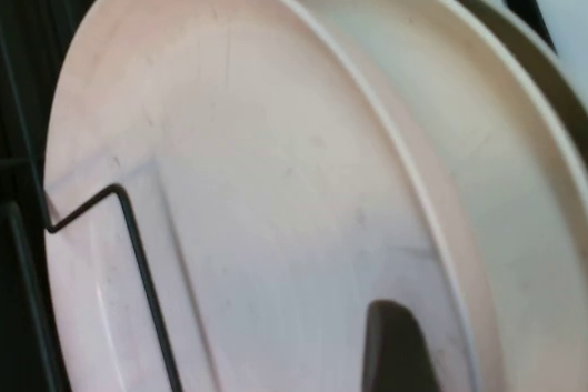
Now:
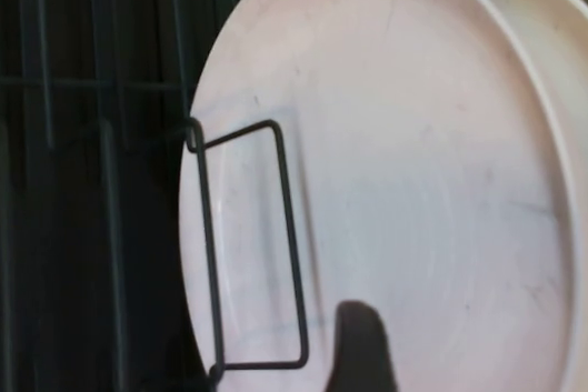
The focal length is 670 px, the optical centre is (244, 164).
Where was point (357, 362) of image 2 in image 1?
on the gripper
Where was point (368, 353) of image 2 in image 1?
on the gripper
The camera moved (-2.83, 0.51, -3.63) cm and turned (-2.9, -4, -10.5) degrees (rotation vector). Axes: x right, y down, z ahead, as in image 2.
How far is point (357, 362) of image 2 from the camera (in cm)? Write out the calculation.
Same point in image 1: it moves with the camera, so can't triangulate
Depth ~ 9.1 cm
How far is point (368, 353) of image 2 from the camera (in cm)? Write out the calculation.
Same point in image 1: it moves with the camera, so can't triangulate
Depth ~ 9.3 cm
